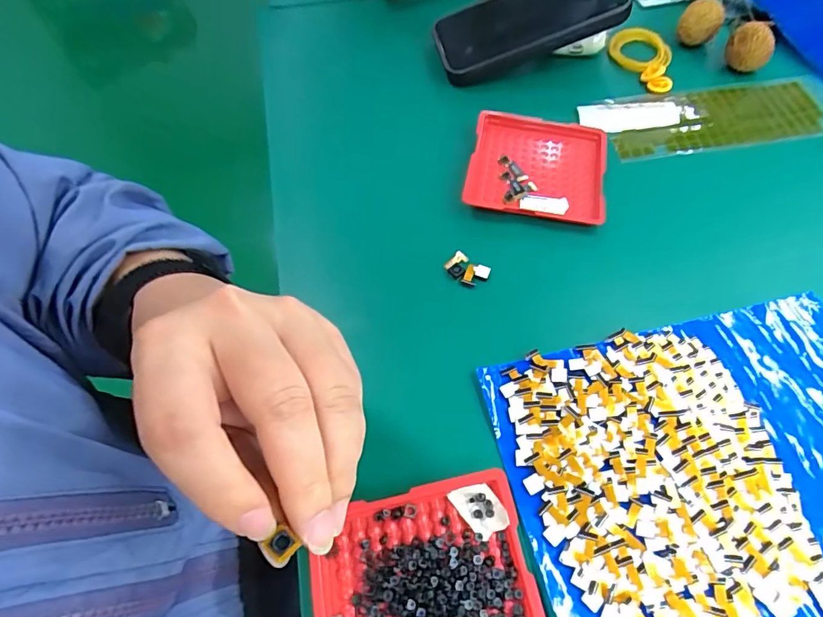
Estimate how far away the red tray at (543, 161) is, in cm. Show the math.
Edges: (469, 158), (603, 179)
Physical size ≈ 10.1 cm
Size in pixels = √((603 − 469)² + (179 − 158)²) = 136 px
Focal length ≈ 460 px
Distance from the camera = focal length × physical size ÷ size in pixels = 460 × 10.1 ÷ 136 = 34.2 cm
